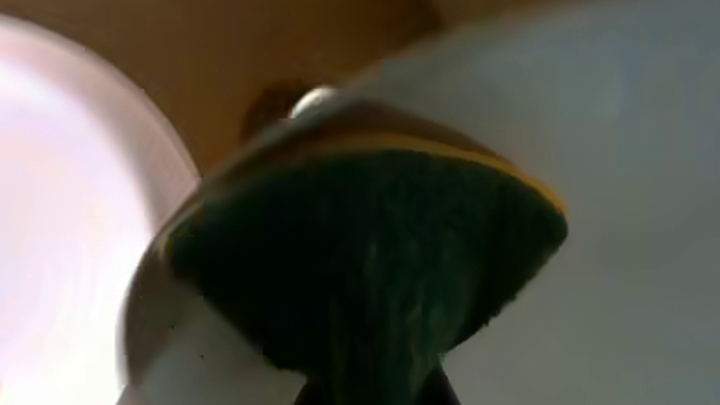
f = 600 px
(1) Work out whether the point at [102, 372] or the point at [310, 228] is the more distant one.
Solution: the point at [102, 372]
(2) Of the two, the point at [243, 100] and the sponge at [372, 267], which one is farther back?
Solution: the point at [243, 100]
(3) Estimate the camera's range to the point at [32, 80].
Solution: around 24.3 centimetres
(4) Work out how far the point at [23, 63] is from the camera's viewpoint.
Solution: around 23.8 centimetres
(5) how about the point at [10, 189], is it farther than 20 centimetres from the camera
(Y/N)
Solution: Y
